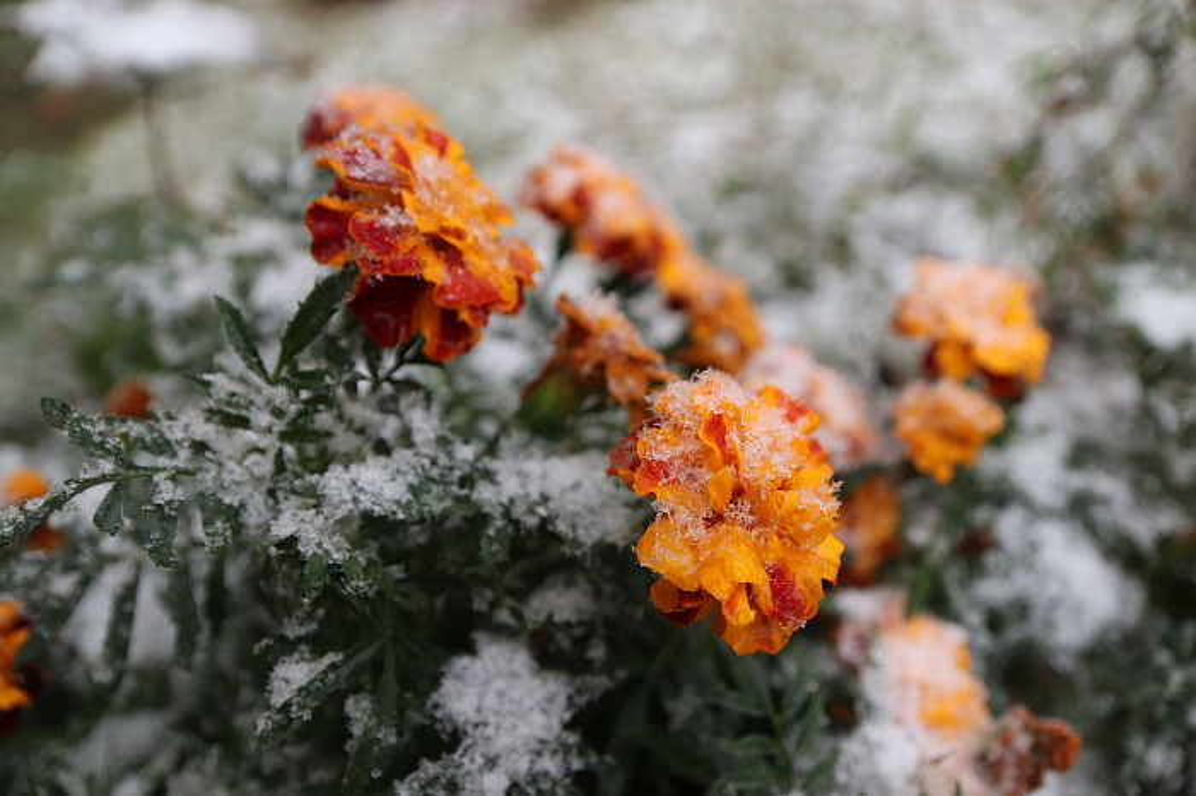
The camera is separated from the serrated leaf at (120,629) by 15.0 centimeters.
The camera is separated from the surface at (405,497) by 13.4 centimeters.
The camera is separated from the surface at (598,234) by 20.0 centimeters.
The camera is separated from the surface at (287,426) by 14.0 centimeters.
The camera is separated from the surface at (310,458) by 14.7 centimeters.
